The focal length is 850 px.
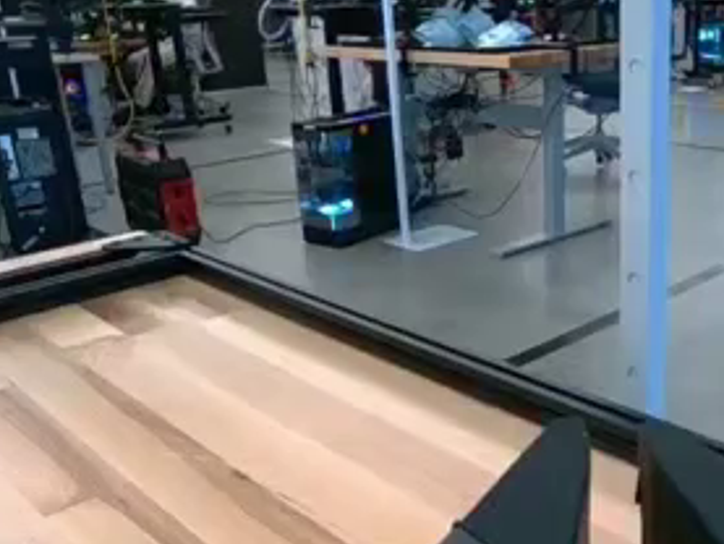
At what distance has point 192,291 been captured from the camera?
794 millimetres

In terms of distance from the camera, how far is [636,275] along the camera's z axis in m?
0.615

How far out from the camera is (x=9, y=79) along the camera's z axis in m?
3.809

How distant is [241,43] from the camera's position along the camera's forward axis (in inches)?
220.13

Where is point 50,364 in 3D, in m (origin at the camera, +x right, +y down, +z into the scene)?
(-0.216, 0.068, 0.659)

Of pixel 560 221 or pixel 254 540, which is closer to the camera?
pixel 254 540

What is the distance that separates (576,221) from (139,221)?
6.890 ft

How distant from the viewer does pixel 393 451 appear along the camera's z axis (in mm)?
481

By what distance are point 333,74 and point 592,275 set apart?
1958 millimetres

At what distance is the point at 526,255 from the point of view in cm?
368.4

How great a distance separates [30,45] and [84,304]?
3364 mm

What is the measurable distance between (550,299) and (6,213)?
87.70 inches

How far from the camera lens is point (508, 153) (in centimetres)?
512.6

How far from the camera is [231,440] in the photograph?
0.516 metres

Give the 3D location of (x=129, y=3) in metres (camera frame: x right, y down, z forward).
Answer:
(-1.268, -1.508, 5.213)

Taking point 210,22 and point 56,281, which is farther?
point 210,22

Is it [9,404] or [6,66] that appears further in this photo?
[6,66]

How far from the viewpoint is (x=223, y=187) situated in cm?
544.4

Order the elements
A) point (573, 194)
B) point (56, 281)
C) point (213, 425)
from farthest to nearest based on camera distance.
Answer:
point (573, 194) → point (56, 281) → point (213, 425)

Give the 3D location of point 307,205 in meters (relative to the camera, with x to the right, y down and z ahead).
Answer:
(-0.238, -0.315, 4.218)

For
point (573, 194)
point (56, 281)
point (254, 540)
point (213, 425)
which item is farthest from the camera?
point (573, 194)

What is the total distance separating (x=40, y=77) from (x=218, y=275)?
336.6cm

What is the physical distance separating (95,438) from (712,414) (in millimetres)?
1948
